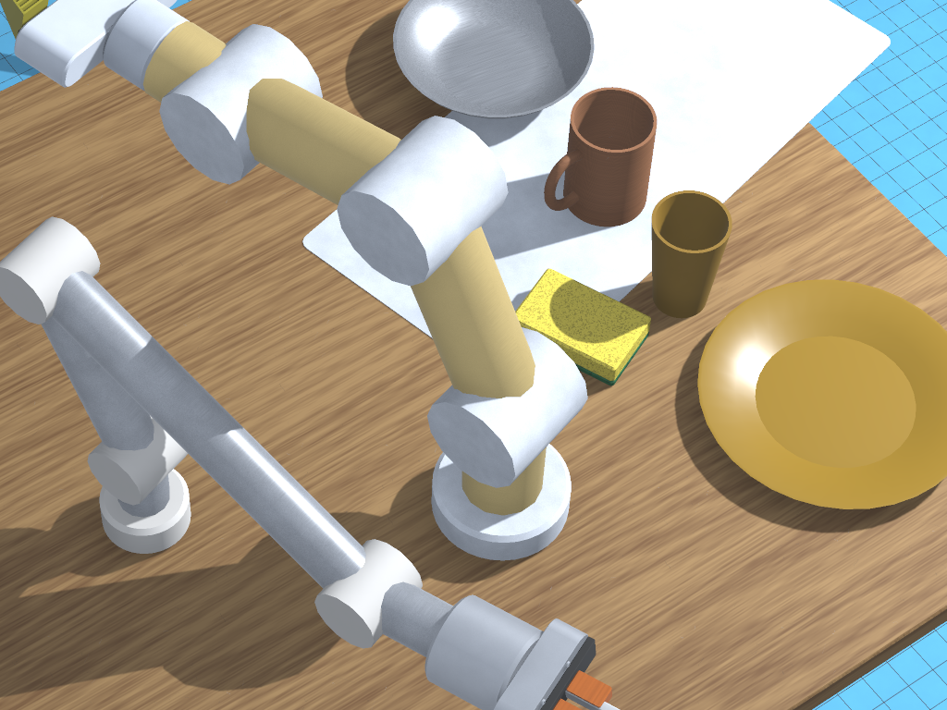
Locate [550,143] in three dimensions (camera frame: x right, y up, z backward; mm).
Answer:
(70, 192, -2377)

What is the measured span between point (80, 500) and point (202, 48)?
39.2cm

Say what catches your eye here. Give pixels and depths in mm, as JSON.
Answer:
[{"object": "sponge", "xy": [584, 324], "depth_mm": 2225}, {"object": "cup", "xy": [687, 250], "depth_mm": 2177}]

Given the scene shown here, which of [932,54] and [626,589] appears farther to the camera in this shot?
[932,54]

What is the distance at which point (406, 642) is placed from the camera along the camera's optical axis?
189.7cm

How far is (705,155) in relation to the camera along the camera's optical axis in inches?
93.49

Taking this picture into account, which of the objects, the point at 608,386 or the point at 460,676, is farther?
the point at 608,386

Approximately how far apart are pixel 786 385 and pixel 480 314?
15.21 inches

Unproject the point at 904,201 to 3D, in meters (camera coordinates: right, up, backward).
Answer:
(0.566, 0.202, -3.432)

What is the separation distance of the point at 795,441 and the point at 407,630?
0.453 meters

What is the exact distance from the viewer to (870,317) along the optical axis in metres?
2.259

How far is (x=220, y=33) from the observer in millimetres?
2443

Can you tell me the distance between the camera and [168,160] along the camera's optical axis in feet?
7.711

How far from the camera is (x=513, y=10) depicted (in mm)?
2456

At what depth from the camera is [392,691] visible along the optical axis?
80.34 inches

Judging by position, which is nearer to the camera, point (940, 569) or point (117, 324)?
point (117, 324)

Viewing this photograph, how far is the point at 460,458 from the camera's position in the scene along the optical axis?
2.036 metres

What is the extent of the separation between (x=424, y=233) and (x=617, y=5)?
2.249 feet
